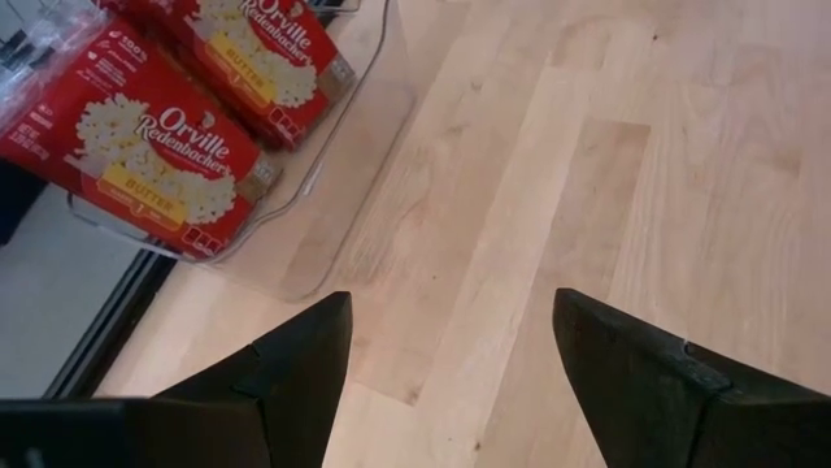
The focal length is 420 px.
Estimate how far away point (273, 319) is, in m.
0.323
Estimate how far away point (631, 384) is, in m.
0.074
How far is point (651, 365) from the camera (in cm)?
6.8
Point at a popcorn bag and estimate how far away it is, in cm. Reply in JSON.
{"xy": [120, 134], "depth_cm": 27.0}
